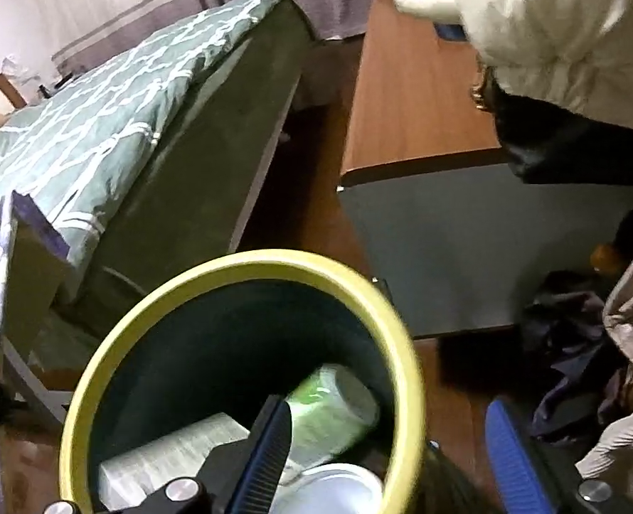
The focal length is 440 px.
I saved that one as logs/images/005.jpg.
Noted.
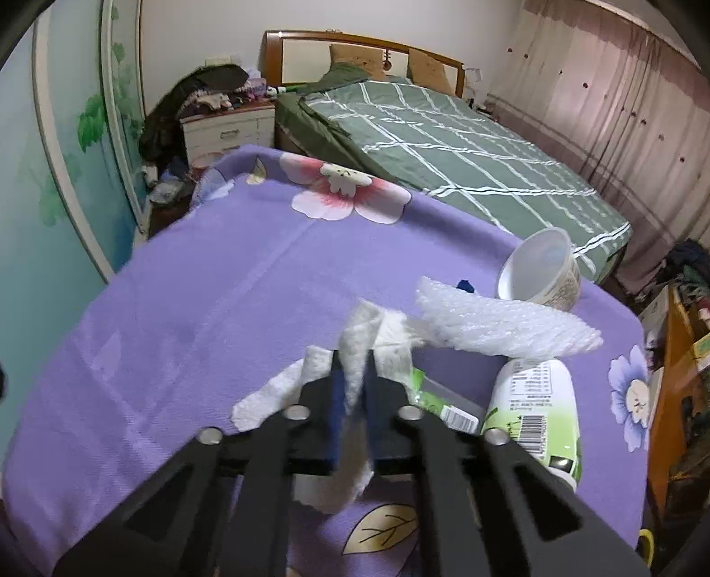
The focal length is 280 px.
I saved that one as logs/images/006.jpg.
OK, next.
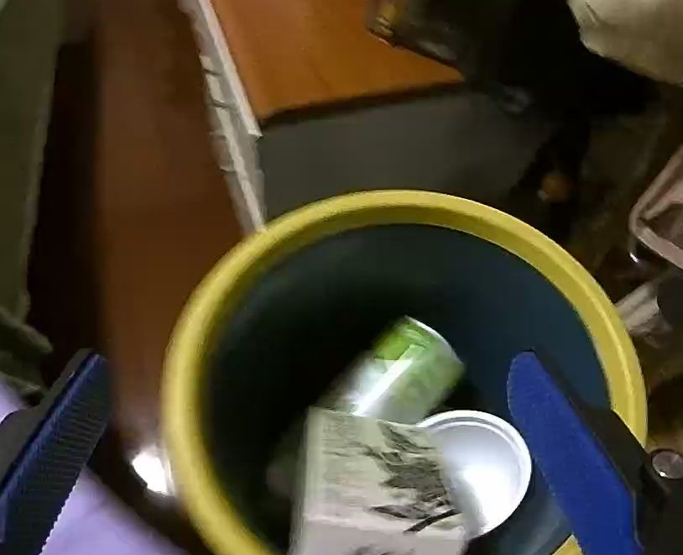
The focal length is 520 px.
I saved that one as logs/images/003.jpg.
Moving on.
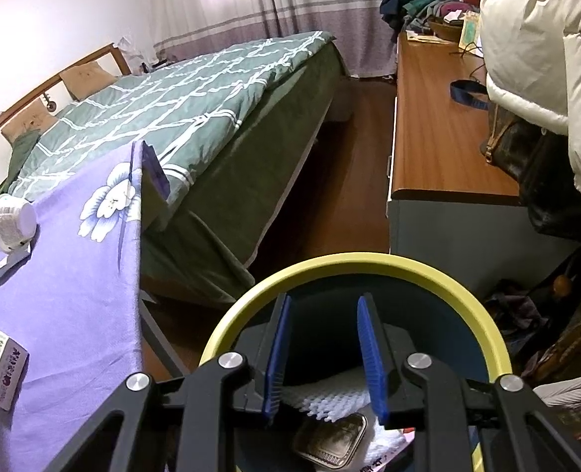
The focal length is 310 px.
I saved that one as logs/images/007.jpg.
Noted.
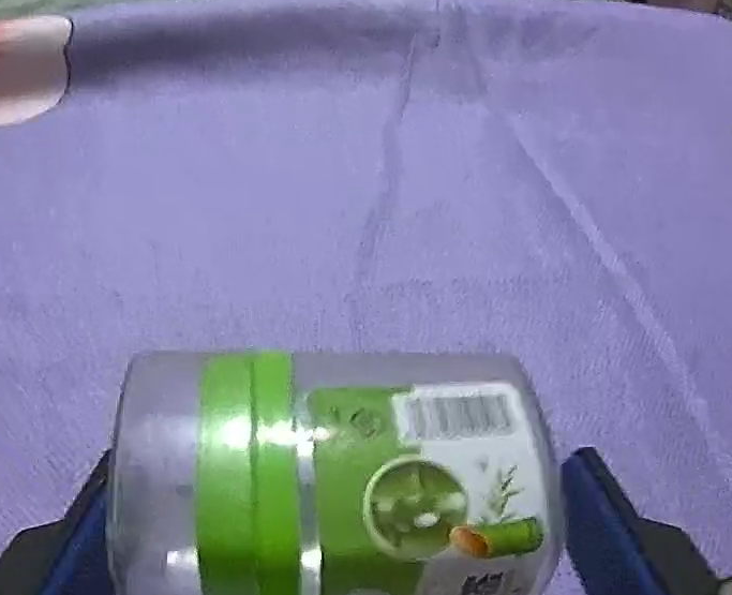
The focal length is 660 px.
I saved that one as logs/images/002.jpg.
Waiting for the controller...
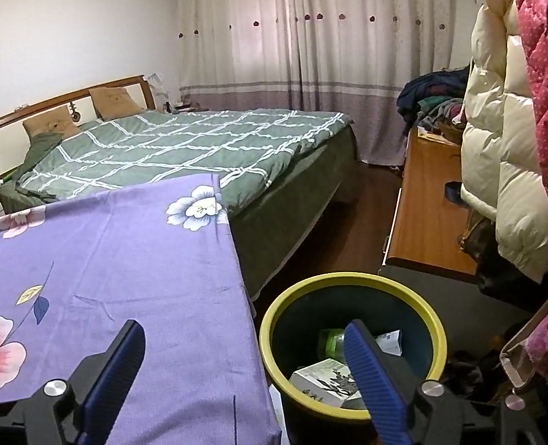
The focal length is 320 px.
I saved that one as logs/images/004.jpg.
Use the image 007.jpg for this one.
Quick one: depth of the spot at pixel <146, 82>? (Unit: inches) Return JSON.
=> {"result_in": 76}
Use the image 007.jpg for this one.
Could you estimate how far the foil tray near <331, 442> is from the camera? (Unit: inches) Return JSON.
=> {"result_in": 11}
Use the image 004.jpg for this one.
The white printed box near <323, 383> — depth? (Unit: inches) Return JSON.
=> {"result_in": 13}
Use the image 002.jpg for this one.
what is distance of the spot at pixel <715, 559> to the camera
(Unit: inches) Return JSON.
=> {"result_in": 5}
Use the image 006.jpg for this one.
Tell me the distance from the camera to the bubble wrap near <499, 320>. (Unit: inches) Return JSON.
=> {"result_in": 6}
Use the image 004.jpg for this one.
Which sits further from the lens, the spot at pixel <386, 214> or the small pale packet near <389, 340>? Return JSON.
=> {"result": "spot at pixel <386, 214>"}
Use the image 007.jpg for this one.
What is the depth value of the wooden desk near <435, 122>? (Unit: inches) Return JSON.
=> {"result_in": 25}
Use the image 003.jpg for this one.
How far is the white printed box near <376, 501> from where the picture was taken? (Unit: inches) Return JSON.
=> {"result_in": 10}
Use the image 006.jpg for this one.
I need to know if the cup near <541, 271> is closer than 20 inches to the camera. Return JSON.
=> {"result": true}
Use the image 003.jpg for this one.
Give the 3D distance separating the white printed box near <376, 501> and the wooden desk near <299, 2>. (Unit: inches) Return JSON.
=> {"result_in": 27}
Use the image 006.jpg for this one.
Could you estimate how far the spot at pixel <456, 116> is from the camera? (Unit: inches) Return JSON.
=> {"result_in": 64}
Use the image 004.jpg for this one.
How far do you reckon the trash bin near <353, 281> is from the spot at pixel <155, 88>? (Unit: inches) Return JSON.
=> {"result_in": 131}
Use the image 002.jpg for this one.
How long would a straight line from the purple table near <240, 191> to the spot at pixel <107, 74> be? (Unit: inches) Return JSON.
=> {"result_in": 4}
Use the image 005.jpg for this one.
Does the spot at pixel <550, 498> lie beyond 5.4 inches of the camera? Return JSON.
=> {"result": false}
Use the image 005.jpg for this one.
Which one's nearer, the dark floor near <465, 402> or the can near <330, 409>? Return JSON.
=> {"result": "can"}
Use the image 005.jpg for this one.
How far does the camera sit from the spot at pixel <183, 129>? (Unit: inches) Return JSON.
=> {"result_in": 39}
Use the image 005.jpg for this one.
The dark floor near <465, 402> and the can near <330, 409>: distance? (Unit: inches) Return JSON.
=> {"result_in": 21}
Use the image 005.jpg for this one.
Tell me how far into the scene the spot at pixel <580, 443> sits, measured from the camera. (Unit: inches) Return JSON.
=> {"result_in": 18}
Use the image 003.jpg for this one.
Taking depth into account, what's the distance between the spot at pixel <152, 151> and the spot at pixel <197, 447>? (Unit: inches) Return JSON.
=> {"result_in": 50}
